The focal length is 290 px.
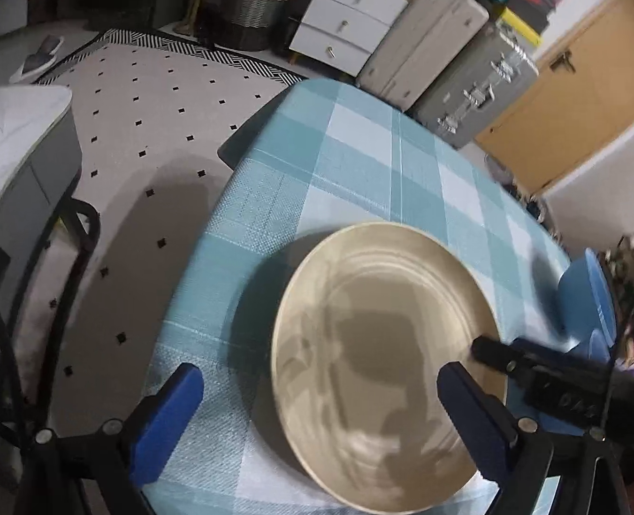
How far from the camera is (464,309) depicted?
0.715ft

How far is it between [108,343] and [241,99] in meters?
0.893

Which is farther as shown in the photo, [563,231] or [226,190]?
[563,231]

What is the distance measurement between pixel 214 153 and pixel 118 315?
0.513 m

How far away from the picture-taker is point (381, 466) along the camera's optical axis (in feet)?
0.476

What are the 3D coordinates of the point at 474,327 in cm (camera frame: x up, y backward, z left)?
(-5.8, -21.6, -13.5)

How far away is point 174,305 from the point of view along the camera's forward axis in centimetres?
14.6

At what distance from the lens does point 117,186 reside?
59.8cm

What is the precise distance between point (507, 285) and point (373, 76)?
120.8 centimetres

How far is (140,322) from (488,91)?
1.541 meters

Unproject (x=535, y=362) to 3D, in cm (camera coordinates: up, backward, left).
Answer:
(-5.5, -11.8, -12.1)

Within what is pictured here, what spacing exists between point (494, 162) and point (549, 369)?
7.265ft

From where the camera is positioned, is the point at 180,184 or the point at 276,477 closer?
the point at 276,477

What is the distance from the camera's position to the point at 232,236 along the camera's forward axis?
178 mm

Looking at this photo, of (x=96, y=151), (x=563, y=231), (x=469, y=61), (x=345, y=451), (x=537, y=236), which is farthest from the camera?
(x=563, y=231)

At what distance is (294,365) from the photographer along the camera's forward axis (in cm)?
15.0

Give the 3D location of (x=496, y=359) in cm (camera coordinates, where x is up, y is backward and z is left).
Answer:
(-6.2, -14.8, -11.3)

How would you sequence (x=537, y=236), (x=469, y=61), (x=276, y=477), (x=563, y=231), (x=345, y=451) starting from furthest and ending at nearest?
1. (x=563, y=231)
2. (x=469, y=61)
3. (x=537, y=236)
4. (x=345, y=451)
5. (x=276, y=477)

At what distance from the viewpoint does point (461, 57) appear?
0.930m

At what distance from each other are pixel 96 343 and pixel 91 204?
0.345m

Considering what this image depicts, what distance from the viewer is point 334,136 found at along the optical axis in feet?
0.885

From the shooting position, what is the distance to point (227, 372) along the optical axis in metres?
0.141

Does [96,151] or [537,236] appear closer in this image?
[537,236]
